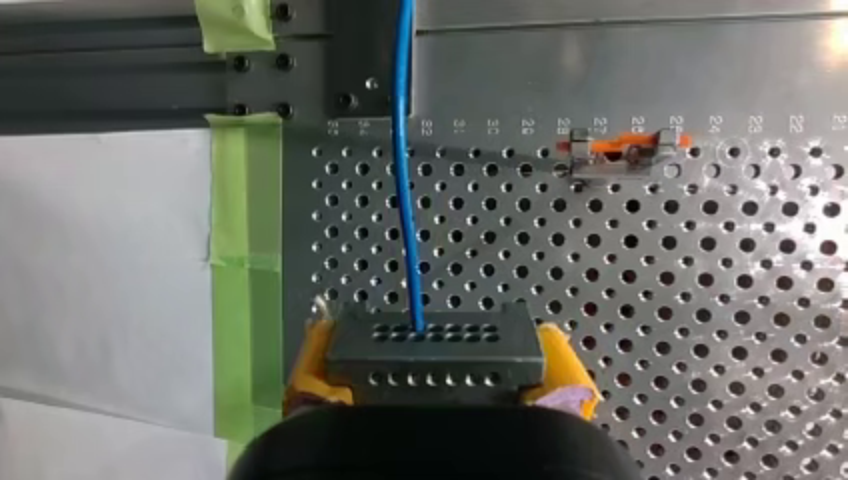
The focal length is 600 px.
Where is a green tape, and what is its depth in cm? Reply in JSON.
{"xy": [235, 27], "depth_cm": 38.0}
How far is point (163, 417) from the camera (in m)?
0.423
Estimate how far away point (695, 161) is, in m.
0.331
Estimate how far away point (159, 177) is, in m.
0.407
